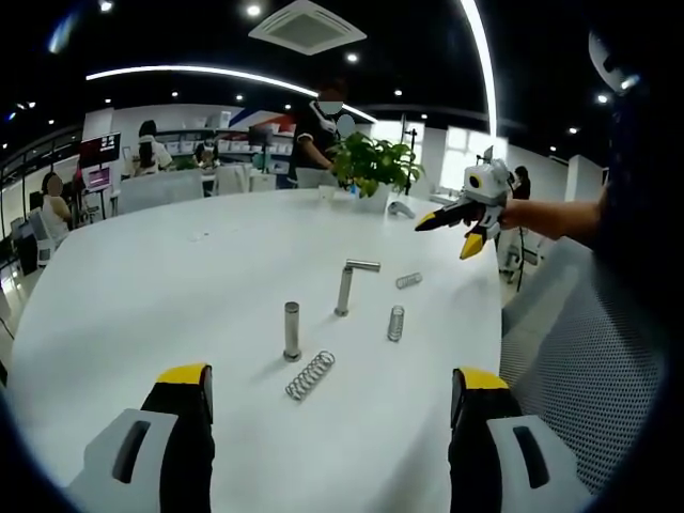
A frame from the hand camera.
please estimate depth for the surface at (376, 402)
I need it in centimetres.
15.8 centimetres
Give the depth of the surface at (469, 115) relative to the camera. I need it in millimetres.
3267 millimetres
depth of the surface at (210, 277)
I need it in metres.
0.296 metres
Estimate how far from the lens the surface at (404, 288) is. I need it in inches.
13.5 inches
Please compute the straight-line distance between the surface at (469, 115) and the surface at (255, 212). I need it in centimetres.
476.7 centimetres
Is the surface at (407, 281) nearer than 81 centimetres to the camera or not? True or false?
true
